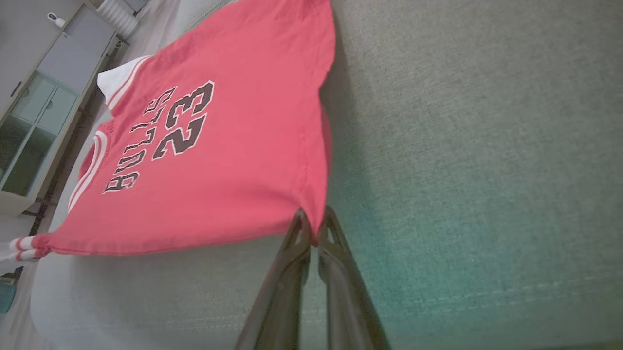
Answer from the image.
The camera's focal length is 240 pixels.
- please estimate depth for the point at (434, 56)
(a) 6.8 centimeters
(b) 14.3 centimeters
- b
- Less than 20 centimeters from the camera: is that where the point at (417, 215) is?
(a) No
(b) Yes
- b
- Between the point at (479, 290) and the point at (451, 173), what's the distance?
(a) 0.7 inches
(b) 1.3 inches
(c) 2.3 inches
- c
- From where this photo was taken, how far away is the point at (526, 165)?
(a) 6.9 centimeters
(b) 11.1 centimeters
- b
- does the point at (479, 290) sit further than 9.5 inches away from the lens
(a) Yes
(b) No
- b
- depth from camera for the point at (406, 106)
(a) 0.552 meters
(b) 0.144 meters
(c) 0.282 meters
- b
